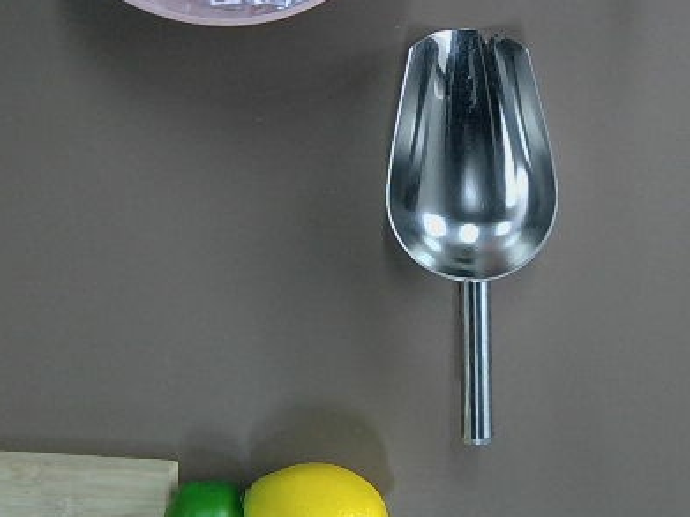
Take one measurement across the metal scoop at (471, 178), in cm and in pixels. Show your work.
Physical size ≈ 23.8 cm
Endpoints: (471, 30), (471, 443)
Size in the image = 443 - 30 = 413 px
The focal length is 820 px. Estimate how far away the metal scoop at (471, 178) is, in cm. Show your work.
Distance = focal length · physical size / size in the image = 820 · 23.8 / 413 = 47.3 cm
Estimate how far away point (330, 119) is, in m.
0.490
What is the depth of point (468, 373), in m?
0.465
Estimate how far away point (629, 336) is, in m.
0.521
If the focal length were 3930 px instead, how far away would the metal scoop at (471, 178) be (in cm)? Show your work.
Distance = focal length · physical size / size in the image = 3930 · 23.8 / 413 = 226.5 cm
